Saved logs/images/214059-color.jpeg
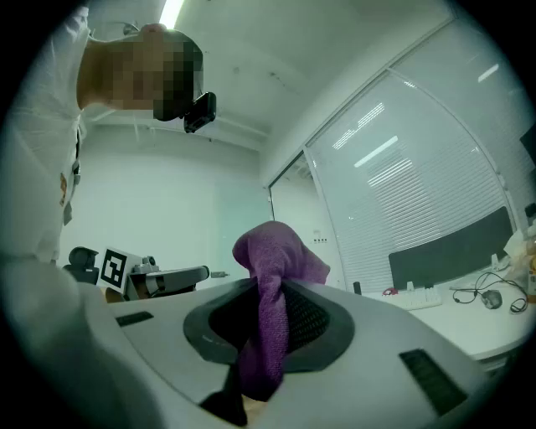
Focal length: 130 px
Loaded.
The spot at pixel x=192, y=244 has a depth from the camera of 4.6 feet.
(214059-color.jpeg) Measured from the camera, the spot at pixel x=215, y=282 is 4.3 feet away.
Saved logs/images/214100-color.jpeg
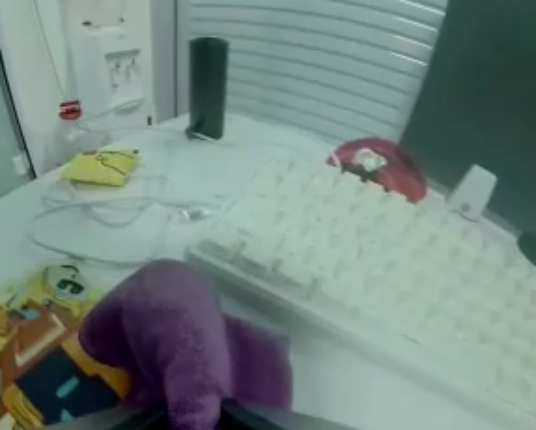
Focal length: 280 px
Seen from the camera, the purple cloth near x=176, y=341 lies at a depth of 0.3 feet.
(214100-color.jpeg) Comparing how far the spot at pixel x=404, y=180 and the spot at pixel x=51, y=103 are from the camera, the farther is the spot at pixel x=51, y=103.
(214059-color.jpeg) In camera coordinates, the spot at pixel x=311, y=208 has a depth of 9.4 feet.
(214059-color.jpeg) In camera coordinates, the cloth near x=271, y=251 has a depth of 0.4 feet.
